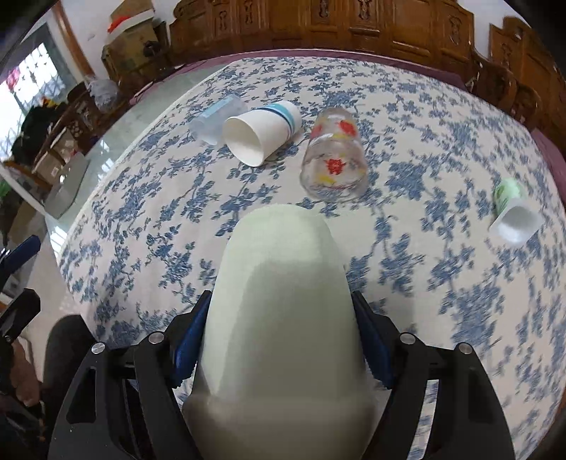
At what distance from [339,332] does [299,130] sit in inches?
11.13

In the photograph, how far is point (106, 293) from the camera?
213 millimetres

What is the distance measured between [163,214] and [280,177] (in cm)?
15.8

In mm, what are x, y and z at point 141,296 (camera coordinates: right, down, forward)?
(-160, 66, 205)

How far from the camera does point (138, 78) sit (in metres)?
1.070

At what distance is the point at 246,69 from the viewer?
478 mm

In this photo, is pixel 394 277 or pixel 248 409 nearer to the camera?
pixel 248 409

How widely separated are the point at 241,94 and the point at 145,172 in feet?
0.846

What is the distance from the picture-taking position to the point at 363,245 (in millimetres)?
192

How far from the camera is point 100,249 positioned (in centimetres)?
25.3

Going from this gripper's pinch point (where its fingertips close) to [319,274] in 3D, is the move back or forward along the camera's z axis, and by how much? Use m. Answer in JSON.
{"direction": "back", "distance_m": 0.036}

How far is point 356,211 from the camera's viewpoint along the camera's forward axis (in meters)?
0.210

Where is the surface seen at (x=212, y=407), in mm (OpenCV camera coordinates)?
(-25, 61, 59)

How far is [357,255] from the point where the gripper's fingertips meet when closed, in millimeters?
92

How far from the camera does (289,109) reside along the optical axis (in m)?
0.243

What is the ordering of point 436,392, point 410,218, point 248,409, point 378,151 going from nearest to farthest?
point 248,409, point 436,392, point 410,218, point 378,151

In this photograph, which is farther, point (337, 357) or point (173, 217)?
point (173, 217)

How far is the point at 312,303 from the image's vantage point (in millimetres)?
82

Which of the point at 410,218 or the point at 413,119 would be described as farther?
the point at 413,119

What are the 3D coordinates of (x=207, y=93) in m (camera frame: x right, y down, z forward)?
(-0.185, -0.365, 0.435)

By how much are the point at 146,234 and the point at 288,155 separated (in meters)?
0.211

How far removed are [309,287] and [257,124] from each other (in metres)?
0.196

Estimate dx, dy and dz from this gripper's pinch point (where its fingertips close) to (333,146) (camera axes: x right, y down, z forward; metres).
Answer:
(0.044, -0.117, 0.046)

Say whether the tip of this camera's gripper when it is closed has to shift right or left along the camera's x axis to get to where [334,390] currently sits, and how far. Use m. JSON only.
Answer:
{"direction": "right", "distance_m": 0.017}

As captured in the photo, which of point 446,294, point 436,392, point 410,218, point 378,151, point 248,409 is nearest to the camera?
point 248,409

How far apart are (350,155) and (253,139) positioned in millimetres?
117

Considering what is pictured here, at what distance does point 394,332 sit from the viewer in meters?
0.075
